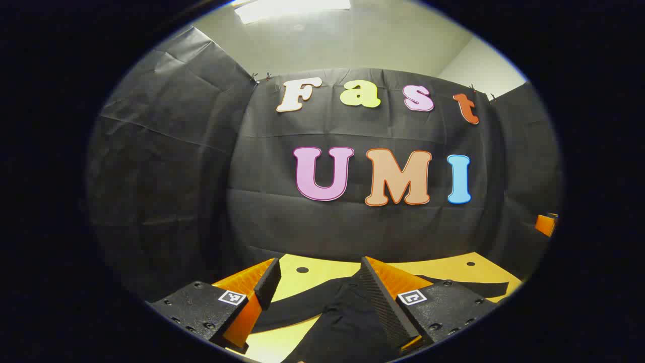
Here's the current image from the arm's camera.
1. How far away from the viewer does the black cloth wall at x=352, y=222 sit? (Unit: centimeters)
70.6 cm
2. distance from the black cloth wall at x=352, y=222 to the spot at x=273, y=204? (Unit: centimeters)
40.7 cm
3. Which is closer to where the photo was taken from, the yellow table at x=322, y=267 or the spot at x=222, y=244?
the yellow table at x=322, y=267
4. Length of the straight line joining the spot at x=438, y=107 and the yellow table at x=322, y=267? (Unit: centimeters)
114.5 cm
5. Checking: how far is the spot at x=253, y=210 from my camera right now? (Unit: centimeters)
78.7 cm
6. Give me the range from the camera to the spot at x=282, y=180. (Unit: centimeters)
79.7 cm
